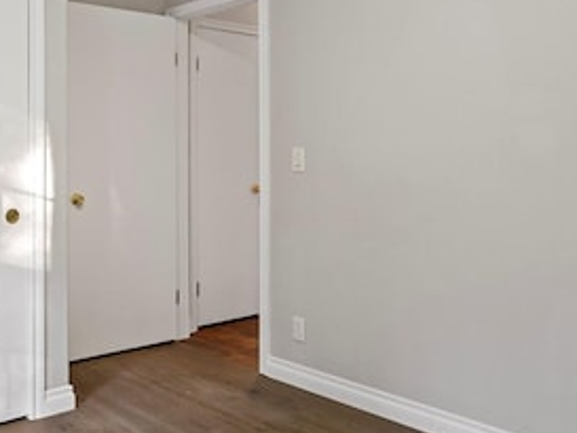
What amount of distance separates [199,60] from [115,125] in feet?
2.53

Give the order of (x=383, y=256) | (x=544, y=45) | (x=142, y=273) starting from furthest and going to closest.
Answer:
(x=142, y=273) → (x=383, y=256) → (x=544, y=45)

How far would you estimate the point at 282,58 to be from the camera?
3520 millimetres

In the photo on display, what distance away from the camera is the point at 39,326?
2.90 m

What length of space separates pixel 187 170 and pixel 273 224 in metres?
0.85

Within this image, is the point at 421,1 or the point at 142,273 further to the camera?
the point at 142,273

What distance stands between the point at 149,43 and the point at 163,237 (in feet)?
3.86

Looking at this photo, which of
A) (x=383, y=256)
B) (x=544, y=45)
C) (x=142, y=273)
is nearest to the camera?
(x=544, y=45)

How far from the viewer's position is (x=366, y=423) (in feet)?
10.4

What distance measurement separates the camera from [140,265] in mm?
3957

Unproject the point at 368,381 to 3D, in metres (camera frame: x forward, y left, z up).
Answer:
(3.32, -0.35, -0.77)

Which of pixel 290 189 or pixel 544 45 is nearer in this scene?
pixel 544 45

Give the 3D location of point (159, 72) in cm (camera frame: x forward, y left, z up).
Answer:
(396, 78, 87)

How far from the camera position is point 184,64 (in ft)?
13.5

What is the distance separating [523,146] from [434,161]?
37 centimetres

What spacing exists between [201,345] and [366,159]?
165 cm

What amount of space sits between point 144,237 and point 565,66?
7.75 feet

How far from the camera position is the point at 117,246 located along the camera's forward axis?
12.6ft

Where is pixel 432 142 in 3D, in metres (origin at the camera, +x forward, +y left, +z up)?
(3.05, -0.60, 0.32)

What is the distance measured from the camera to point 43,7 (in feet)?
9.19

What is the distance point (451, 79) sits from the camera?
2.97m

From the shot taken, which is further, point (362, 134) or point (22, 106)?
point (362, 134)

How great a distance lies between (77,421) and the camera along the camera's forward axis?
293 centimetres
